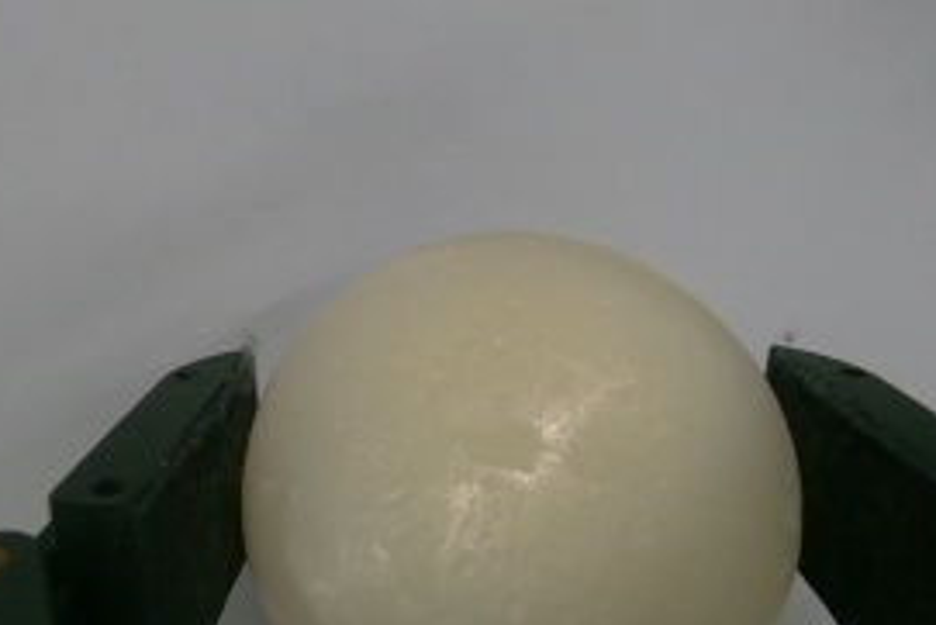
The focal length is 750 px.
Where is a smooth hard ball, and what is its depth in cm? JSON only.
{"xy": [519, 478], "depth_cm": 7.2}
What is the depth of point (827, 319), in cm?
13.0
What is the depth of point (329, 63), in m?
0.156
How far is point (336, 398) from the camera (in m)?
0.079
